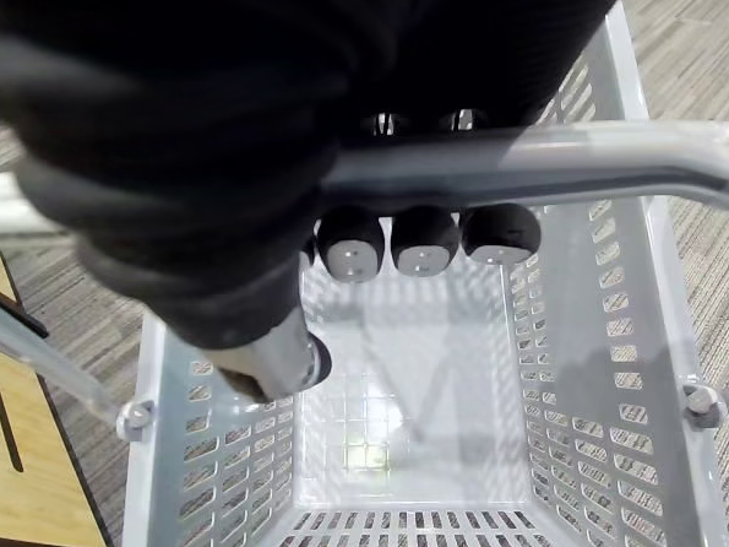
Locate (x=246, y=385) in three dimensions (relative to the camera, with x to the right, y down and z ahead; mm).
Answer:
(-29, 28, 89)

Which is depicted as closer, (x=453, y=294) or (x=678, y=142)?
(x=678, y=142)

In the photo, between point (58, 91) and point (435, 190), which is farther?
point (435, 190)

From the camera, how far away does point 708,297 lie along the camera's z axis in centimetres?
66.9

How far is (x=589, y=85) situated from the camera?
201 mm

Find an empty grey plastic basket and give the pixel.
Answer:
(586,397)

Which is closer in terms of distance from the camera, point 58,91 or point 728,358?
point 58,91

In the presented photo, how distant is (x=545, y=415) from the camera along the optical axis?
0.284 metres

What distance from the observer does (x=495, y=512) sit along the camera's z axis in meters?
0.290

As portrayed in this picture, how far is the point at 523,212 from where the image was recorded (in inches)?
3.56

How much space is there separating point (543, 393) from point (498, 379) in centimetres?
5.0

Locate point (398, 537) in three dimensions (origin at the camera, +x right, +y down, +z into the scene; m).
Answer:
(0.024, 0.187, 0.255)

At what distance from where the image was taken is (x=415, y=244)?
0.084 meters

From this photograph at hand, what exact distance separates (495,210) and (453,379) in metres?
0.277

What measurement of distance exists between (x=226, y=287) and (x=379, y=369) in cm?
29.5

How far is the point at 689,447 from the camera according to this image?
146mm

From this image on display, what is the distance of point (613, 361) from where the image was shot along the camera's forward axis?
19.5 cm

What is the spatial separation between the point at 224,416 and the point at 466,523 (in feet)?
0.656
